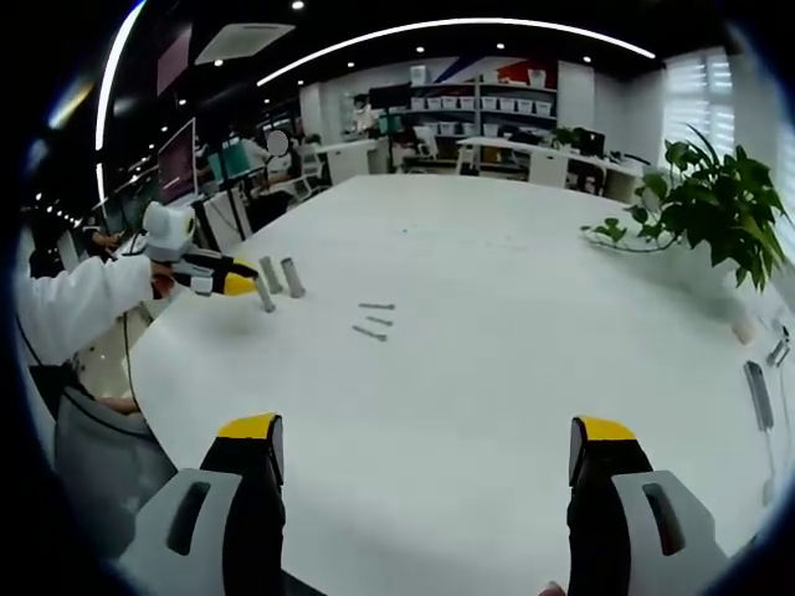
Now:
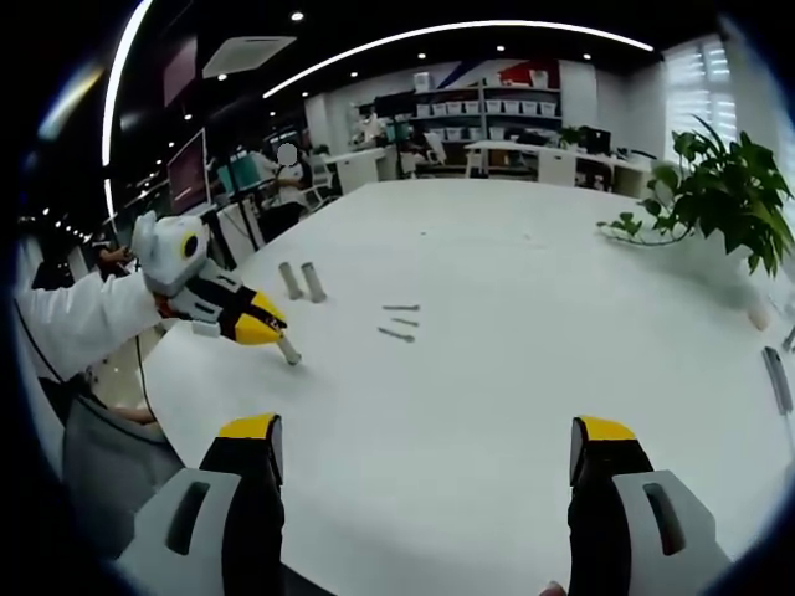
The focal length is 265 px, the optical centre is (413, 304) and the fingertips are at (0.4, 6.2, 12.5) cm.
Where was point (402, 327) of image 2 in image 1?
[376, 326]
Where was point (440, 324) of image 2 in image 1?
[418, 323]
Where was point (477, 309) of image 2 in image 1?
[453, 311]
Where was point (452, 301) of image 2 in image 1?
[429, 301]
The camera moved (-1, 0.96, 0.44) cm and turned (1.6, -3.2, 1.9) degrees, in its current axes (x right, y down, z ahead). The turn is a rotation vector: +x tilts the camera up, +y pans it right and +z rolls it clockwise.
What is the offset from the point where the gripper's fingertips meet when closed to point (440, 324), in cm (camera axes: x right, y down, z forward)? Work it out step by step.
In image 1: (418, 323)
Lens distortion: small
With the camera's turn undone = (418, 323) rotated by (-1.6, 3.2, -1.9) degrees = (434, 330)
Shift in x = 434 - 440 = -6 px, too small to triangulate
Depth by eye ≈ 32.8 cm
Right of the camera = (x - centre x) * depth / focal length = (440 - 413) * 32.8 / 265 = 3.3 cm
Down from the camera = (y - centre y) * depth / focal length = (324 - 304) * 32.8 / 265 = 2.5 cm
From the fingertips = (right, down, depth) - fingertips = (3.3, 2.5, 32.8) - (0.4, 6.2, 12.5) = (2.9, -3.7, 20.3) cm
Between the fingers? no
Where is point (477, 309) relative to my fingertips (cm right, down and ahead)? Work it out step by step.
In image 1: (453, 311)
Lens distortion: small
With the camera's turn undone = (453, 311) rotated by (-1.6, 3.2, -1.9) degrees = (469, 317)
Shift in x = 469 - 477 = -8 px, too small to triangulate
Depth by eye ≈ 34.1 cm
Right of the camera ≈ 8.4 cm
Down from the camera ≈ 0.8 cm
From the fingertips = (right, down, depth) - fingertips = (8.4, 0.8, 34.1) - (0.4, 6.2, 12.5) = (8.0, -5.4, 21.6) cm
Between the fingers? no
